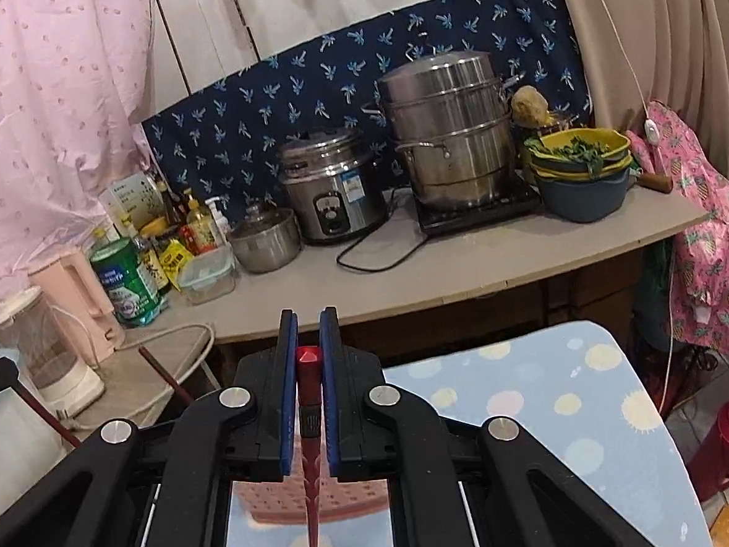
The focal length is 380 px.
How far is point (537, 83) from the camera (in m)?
0.893
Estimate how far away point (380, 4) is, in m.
1.065
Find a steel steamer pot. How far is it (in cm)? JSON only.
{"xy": [449, 134], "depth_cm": 71.2}
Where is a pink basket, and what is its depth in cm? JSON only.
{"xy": [270, 499], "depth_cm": 32.8}
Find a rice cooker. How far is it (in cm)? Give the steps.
Position in the image: (331, 184)
Edges: (314, 134), (347, 238)
Apparent size = √((347 - 314)² + (238 - 134)²) = 109 px
Real size ≈ 26.9 cm
Depth = focal length × real size / apparent size = 380 × 26.9 / 109 = 93.8 cm
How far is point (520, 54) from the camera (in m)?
0.906
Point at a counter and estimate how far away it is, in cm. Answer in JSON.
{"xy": [461, 264], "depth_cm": 68.3}
